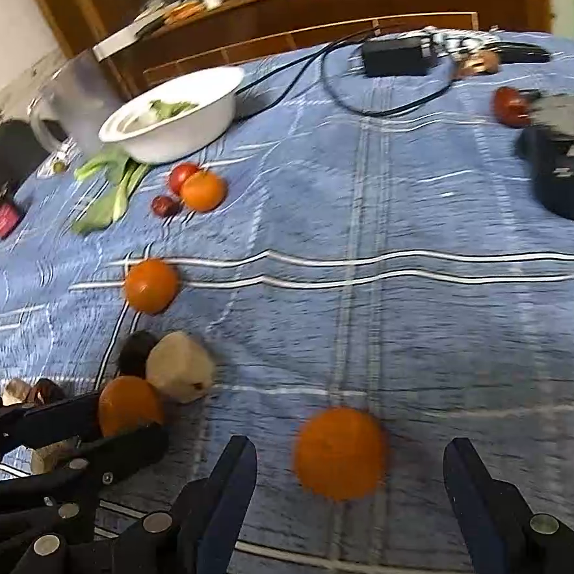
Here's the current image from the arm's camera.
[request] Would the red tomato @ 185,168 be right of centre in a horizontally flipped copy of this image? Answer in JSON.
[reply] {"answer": "yes"}
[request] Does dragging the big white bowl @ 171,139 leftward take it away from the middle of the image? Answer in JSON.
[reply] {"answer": "yes"}
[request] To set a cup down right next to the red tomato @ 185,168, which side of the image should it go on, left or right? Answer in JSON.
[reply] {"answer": "left"}
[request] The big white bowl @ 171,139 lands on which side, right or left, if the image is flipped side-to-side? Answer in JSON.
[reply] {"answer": "right"}
